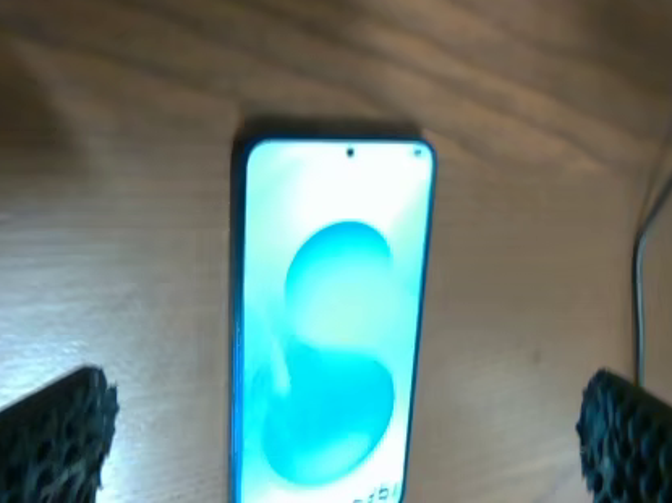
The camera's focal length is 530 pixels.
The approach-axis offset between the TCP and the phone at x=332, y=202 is 84 mm.
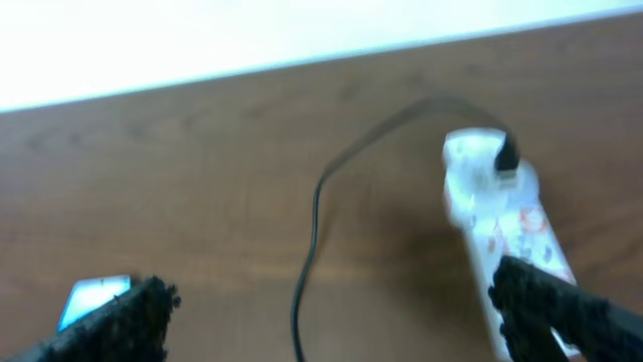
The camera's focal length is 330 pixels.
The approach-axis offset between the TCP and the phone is 186 mm.
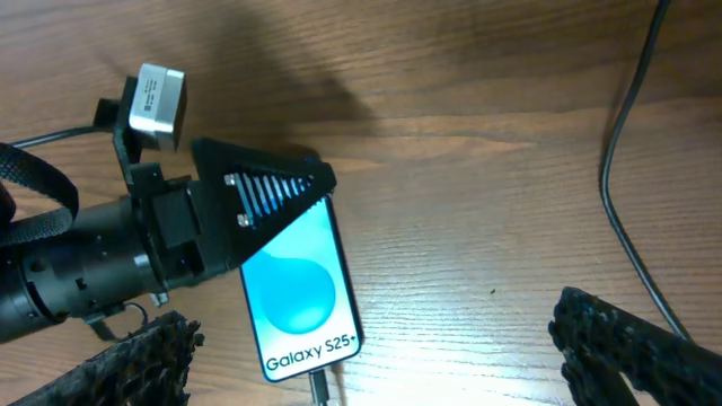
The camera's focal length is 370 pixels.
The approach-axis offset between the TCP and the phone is 165 mm.
